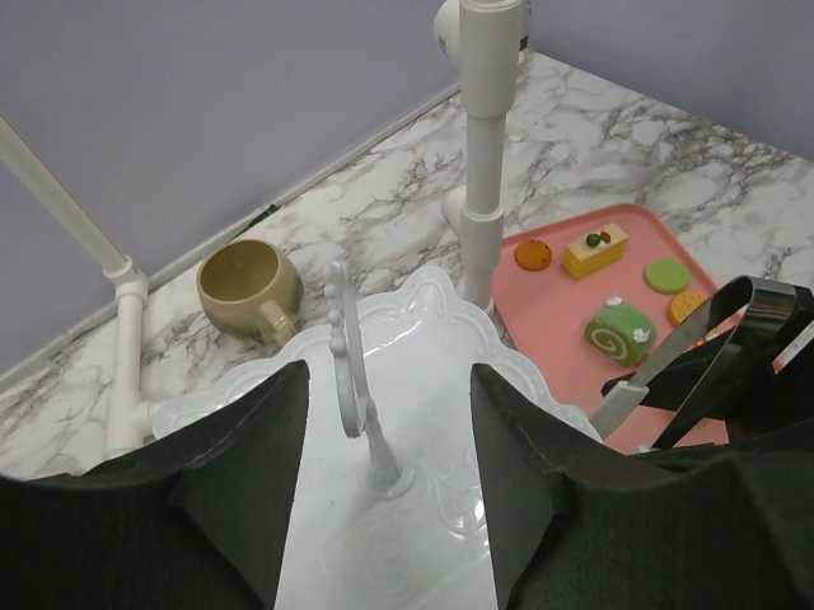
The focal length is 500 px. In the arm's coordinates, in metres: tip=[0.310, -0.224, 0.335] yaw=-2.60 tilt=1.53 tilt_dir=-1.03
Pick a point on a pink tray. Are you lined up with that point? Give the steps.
Pink tray: at (547, 305)
Where the gripper would land if it went straight down: (444, 572)
Gap right in the image ≈ 0.122 m
Gap up in the image ≈ 0.252 m
Image right, in the arm's axes = (cos(yaw), sin(yaw)) = (cos(-2.60), sin(-2.60)) = (-0.857, -0.516)
Image up, in the arm's axes = (-sin(yaw), cos(yaw)) = (0.516, -0.857)
Move = gap right × image right + gap up × image up = 0.122 × (-0.857, -0.516) + 0.252 × (0.516, -0.857) = (0.025, -0.279) m
New position = tip + move = (0.310, -0.224) + (0.025, -0.279) = (0.335, -0.503) m
Length of the move = √(0.025² + (-0.279)²) = 0.280 m
Lined up (within 0.02 m)? 0.280 ≥ 0.02, so no
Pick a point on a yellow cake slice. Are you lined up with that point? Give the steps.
Yellow cake slice: at (603, 247)
Where the gripper would land if it went straight down: (444, 572)
Gap right in the image ≈ 0.184 m
Gap up in the image ≈ 0.296 m
Image right, in the arm's axes = (cos(yaw), sin(yaw)) = (cos(-2.60), sin(-2.60)) = (-0.857, -0.516)
Image up, in the arm's axes = (-sin(yaw), cos(yaw)) = (0.516, -0.857)
Move = gap right × image right + gap up × image up = 0.184 × (-0.857, -0.516) + 0.296 × (0.516, -0.857) = (-0.005, -0.349) m
New position = tip + move = (0.310, -0.224) + (-0.005, -0.349) = (0.305, -0.573) m
Length of the move = √((-0.005)² + (-0.349)²) = 0.349 m
Lined up (within 0.02 m)? 0.349 ≥ 0.02, so no
